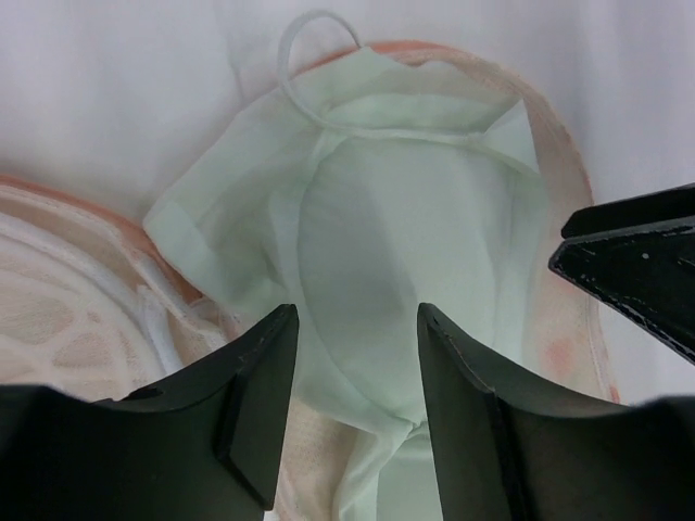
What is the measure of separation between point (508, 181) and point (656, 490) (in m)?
0.188

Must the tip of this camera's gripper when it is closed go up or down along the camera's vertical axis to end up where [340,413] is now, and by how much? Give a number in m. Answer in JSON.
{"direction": "down", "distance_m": 0.043}

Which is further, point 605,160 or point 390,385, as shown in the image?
point 605,160

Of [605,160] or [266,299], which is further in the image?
[605,160]

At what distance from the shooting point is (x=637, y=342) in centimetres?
25.2

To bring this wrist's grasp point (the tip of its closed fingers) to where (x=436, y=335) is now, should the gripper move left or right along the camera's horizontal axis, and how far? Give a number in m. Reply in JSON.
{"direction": "right", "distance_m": 0.021}

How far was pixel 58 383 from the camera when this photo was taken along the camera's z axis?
0.146 meters

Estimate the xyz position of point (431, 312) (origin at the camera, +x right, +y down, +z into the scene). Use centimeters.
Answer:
(2.5, 1.6, 13.5)

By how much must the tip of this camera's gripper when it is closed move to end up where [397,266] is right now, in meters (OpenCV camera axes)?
(0.018, -0.017, 0.032)

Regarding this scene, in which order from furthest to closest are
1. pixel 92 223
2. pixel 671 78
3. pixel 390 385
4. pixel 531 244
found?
pixel 671 78, pixel 531 244, pixel 390 385, pixel 92 223

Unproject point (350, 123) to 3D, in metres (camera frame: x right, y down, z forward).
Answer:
(-0.001, -0.055, 0.168)

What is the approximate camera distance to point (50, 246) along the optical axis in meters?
0.128

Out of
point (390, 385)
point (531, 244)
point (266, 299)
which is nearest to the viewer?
point (266, 299)

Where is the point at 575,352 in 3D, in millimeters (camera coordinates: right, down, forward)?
(124, 51, 235)

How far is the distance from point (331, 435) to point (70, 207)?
0.133 meters

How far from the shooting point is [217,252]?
0.150m

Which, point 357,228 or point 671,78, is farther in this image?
point 671,78

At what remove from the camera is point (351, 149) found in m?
0.170

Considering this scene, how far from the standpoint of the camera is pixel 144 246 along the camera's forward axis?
0.145 m

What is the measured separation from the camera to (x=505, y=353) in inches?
8.50

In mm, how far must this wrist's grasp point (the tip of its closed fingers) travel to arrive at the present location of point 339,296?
25

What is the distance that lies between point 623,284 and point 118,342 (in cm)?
16.8

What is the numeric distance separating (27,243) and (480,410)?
135 mm

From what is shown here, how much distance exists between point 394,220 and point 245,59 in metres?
0.086

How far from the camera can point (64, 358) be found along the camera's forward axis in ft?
0.472

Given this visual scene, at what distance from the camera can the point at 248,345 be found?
0.104 meters

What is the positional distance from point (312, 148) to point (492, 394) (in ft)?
0.378
